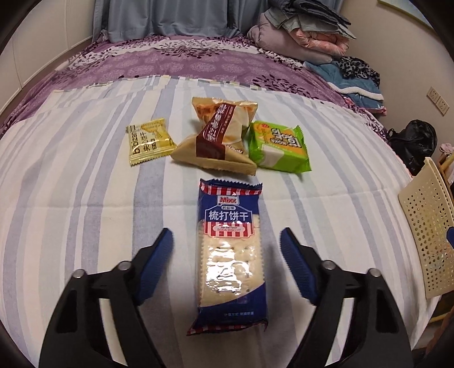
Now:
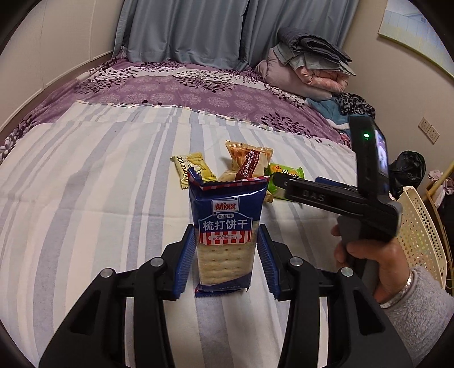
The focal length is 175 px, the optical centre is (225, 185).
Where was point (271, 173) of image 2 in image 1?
[255, 133]
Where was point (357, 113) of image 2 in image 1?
[361, 77]
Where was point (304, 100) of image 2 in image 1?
[302, 63]
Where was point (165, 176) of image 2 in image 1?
[115, 152]
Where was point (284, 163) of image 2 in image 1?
[275, 121]
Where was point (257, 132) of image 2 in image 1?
[244, 91]
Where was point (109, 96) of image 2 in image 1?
[86, 79]
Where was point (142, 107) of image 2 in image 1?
[116, 82]
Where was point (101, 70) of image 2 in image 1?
[81, 56]
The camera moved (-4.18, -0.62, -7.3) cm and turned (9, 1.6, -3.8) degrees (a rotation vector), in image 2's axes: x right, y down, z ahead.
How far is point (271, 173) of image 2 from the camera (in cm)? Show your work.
Match in image 1: (255, 133)
Lens distortion: small
Corrected for the turn = (255, 133) rotated by (-9, -1.6, 3.8) degrees = (251, 164)
Disparity in x = 251 - 271 = -20 px
Pixels from centre = 251 - 225 = 26 px
Depth = (focal length * move right - pixels from centre * move ahead) / disparity = (175 * (-4.18) - 26 * (-7.3)) / (-20) = (-731.5 - (-189.8)) / (-20) = -541.7 / (-20) = 27.1 cm
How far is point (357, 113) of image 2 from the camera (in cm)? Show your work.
Match in image 1: (361, 77)
Lens distortion: too large to triangulate
Depth by eye: about 88.7 cm
